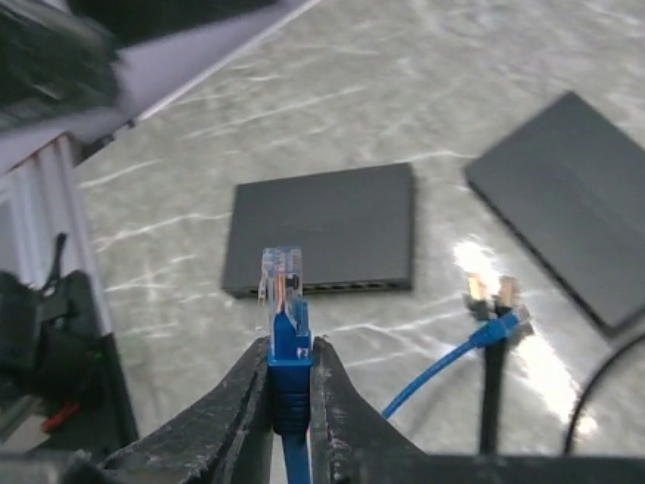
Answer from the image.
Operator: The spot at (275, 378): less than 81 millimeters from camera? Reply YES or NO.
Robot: NO
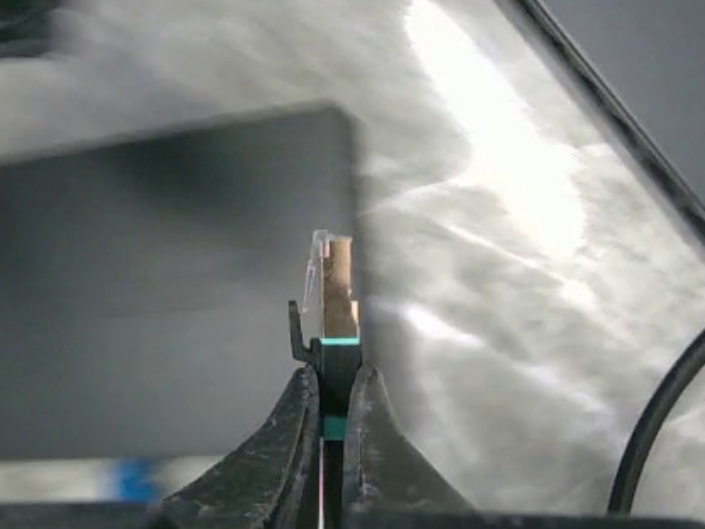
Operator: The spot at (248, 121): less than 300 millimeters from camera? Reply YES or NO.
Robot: YES
